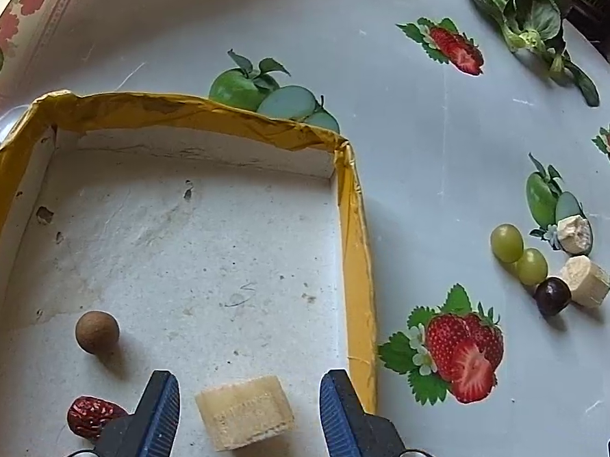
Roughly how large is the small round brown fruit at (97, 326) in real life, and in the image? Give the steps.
Real span ≈ 2.0 cm
Opposite edges: (97, 310), (97, 354)
Span in the image = 354 - 310 = 44 px
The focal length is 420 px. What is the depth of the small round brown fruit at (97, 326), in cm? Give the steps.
Depth = focal length * real span / span in the image = 420 * 2.0 / 44 = 19.1 cm
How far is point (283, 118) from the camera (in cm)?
26.9
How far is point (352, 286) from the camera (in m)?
0.207
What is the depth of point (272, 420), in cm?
16.5
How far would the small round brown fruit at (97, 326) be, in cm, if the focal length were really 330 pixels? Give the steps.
Depth = focal length * real span / span in the image = 330 * 2.0 / 44 = 15.0 cm
